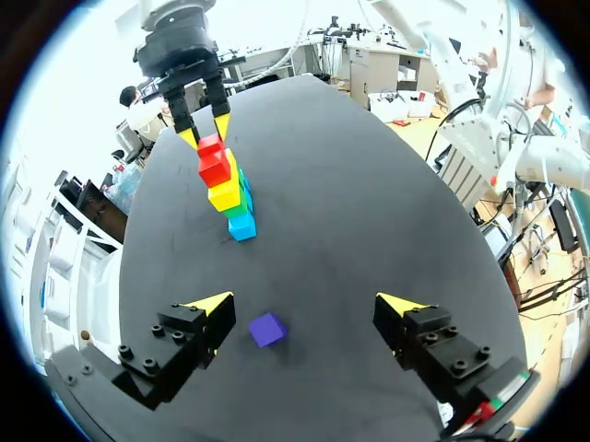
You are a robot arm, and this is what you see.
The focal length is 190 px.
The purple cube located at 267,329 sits 0.180 m from the camera.
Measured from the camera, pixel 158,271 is 0.262 m away.
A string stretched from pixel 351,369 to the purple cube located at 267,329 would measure 0.107 m.
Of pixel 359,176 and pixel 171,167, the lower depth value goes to pixel 359,176.
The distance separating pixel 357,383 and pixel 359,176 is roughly 0.303 m.
